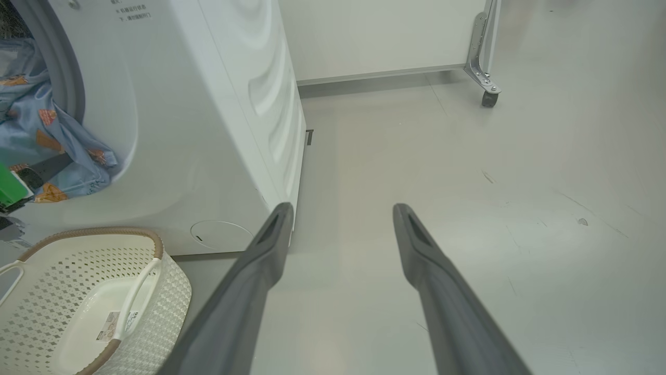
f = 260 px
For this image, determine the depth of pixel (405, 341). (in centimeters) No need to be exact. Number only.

38

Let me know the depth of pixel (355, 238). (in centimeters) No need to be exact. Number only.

52

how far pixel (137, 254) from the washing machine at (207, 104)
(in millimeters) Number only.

359

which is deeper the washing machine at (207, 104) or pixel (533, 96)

pixel (533, 96)

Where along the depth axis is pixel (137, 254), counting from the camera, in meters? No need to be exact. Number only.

0.45

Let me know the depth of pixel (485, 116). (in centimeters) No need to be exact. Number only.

77

